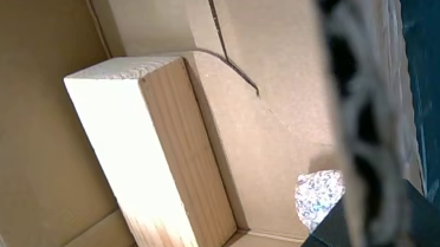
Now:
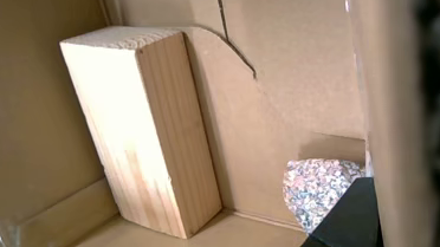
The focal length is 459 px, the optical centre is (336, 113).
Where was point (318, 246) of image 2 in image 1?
on the gripper
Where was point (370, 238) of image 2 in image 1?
on the gripper
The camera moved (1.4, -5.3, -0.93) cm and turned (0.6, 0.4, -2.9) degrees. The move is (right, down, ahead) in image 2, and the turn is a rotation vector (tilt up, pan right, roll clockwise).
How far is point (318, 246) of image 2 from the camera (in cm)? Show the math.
In image 1: it moves with the camera, so can't triangulate
Depth ≈ 7.0 cm
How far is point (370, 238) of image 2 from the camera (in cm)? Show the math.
In image 1: it moves with the camera, so can't triangulate
Depth ≈ 7.3 cm
